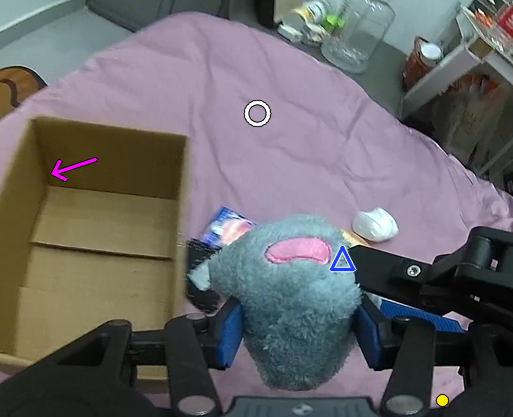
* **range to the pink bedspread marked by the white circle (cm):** 49.0
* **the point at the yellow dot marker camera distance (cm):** 30.4
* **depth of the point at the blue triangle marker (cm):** 13.1
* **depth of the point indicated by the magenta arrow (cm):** 31.6
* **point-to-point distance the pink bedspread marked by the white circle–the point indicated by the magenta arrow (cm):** 28.6
